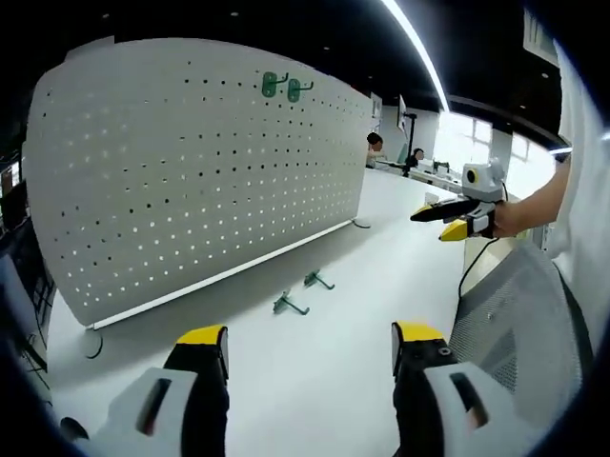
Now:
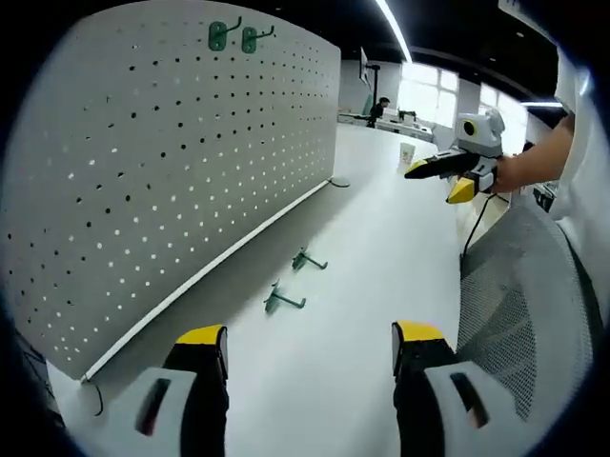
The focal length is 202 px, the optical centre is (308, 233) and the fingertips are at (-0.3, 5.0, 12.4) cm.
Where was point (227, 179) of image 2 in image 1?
[252, 205]
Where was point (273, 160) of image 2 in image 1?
[295, 196]
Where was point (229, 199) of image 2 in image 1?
[250, 222]
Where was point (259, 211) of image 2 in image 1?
[275, 239]
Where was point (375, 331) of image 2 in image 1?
[374, 347]
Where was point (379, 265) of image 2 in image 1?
[381, 293]
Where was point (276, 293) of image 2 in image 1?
[286, 299]
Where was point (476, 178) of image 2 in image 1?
[470, 220]
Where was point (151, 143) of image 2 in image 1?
[194, 162]
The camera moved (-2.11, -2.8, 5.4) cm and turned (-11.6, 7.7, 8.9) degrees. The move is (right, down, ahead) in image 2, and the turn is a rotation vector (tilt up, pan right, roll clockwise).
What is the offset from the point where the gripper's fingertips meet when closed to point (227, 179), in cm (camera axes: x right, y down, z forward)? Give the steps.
Match in image 1: (252, 205)
Lens distortion: too large to triangulate
Estimated depth ≈ 25.1 cm
Right of the camera ≈ -11.0 cm
Down from the camera ≈ -7.3 cm
From the fingertips = (right, down, depth) - fingertips = (-11.0, -7.3, 25.1) - (-0.3, 5.0, 12.4) = (-10.7, -12.3, 12.7) cm
Would closing now pinch that exact spot? no
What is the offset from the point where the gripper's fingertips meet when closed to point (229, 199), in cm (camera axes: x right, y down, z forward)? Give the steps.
Match in image 1: (250, 222)
Lens distortion: too large to triangulate
Estimated depth ≈ 26.7 cm
Right of the camera ≈ -11.2 cm
Down from the camera ≈ -4.7 cm
From the fingertips = (right, down, depth) - fingertips = (-11.2, -4.7, 26.7) - (-0.3, 5.0, 12.4) = (-10.9, -9.7, 14.3) cm
Would closing now pinch that exact spot? no
